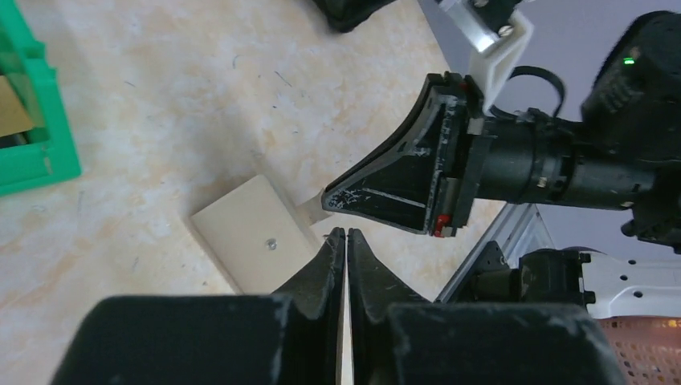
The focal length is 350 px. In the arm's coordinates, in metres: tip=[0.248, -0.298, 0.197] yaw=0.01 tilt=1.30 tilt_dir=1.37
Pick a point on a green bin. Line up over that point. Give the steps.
Green bin: at (38, 164)
Where the gripper would land: (213, 279)
Error right in the picture ~ -0.122 m
Error up in the picture ~ 0.051 m
Picture right, in the arm's axes = (cos(yaw), sin(yaw)) = (cos(0.01), sin(0.01)) = (1.000, 0.010)
Picture up, in the arm's axes = (-sin(yaw), cos(yaw)) = (-0.010, 1.000)
Move = error right * picture right + error up * picture up = -0.122 * (1.000, 0.010) + 0.051 * (-0.010, 1.000) = (-0.123, 0.050) m
Target = tip + move = (0.248, -0.298) + (-0.123, 0.050) = (0.125, -0.248) m
Length of the move = sqrt((-0.123)**2 + 0.050**2) = 0.133 m
Lined up to begin with (within 0.02 m)? 0.133 >= 0.02, so no
